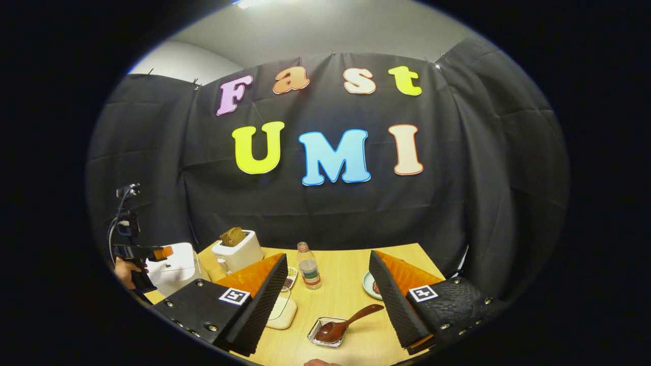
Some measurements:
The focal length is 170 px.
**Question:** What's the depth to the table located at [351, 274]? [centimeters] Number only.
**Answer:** 51.8

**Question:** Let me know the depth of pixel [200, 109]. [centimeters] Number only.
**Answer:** 76.2

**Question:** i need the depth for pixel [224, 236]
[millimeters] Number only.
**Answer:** 513

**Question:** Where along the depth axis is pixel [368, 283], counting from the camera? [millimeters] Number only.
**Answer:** 440

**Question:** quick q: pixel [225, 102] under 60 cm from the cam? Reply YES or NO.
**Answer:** NO

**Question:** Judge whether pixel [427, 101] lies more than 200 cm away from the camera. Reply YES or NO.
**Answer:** NO

